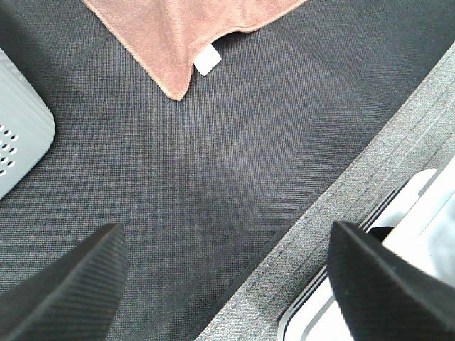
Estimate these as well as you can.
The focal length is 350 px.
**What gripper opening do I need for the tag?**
2.9 centimeters

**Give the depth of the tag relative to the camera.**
37.6 centimeters

